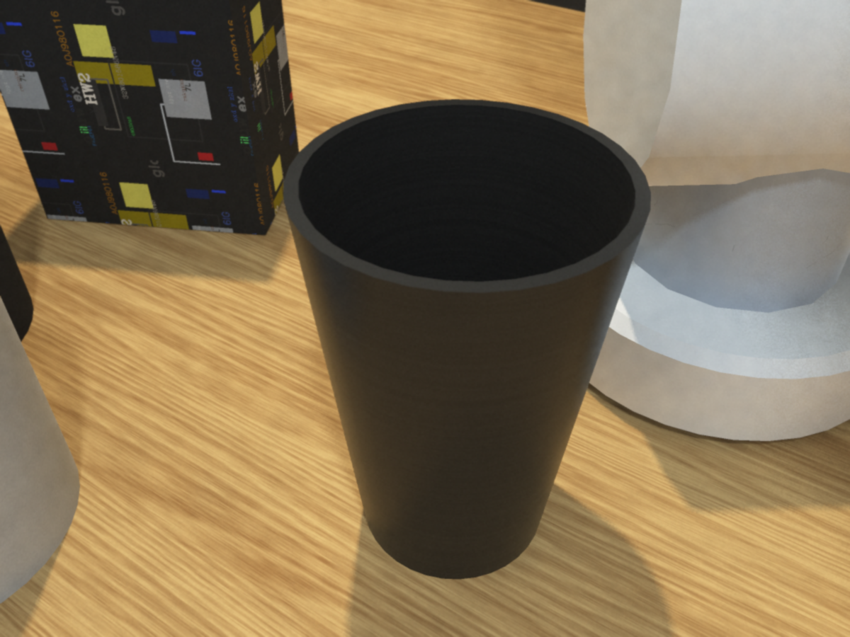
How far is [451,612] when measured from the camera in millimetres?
203

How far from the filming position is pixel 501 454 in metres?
0.17

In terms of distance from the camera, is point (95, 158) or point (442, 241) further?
point (95, 158)

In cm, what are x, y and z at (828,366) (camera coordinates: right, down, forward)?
(11.6, 1.4, 22.6)

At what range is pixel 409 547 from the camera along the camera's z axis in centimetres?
20.3

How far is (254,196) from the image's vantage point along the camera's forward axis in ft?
1.05

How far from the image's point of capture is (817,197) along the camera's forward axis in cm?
21.4

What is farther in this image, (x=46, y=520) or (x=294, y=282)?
(x=294, y=282)

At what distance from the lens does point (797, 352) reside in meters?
0.23

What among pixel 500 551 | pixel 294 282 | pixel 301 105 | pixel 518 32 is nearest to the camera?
pixel 500 551

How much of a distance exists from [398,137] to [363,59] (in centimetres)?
30.9

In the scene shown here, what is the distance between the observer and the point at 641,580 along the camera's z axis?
0.21 metres

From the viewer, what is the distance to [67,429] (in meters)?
0.25

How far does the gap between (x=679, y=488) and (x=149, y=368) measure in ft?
0.58

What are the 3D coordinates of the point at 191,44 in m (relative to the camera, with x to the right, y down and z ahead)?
(-0.083, -0.098, 0.280)

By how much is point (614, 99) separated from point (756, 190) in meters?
0.05

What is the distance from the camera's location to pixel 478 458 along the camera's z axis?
169 millimetres

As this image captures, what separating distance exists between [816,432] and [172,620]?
196 millimetres

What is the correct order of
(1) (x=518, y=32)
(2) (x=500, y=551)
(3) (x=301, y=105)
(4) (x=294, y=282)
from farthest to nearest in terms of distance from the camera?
(1) (x=518, y=32)
(3) (x=301, y=105)
(4) (x=294, y=282)
(2) (x=500, y=551)

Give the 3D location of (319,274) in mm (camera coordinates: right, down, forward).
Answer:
(-20, -8, 148)

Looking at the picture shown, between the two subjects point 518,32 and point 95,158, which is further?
point 518,32

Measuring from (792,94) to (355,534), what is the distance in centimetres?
15.9

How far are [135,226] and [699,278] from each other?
23.1cm
